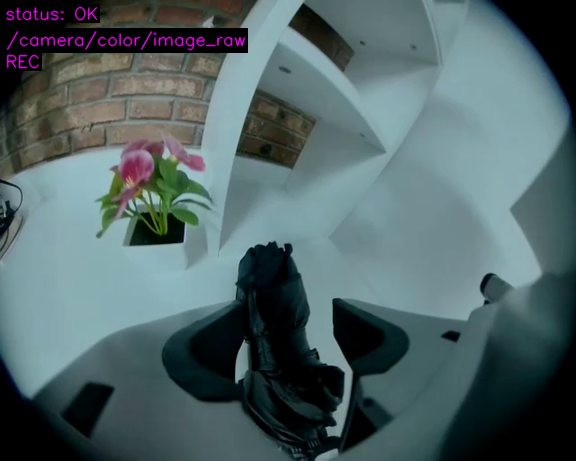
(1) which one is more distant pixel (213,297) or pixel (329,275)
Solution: Pixel (329,275) lies farther out.
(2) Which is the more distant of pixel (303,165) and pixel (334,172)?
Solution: Looks like pixel (303,165).
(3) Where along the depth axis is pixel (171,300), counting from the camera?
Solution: Maybe 0.122 m.
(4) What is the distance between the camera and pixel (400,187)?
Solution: It's about 0.344 m away.
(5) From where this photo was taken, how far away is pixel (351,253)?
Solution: It's about 0.503 m away.
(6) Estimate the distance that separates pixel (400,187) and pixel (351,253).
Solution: Estimated: 0.295 m.
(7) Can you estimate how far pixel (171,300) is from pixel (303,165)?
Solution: Straight line: 0.427 m.
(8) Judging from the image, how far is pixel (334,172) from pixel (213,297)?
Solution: Around 0.348 m.
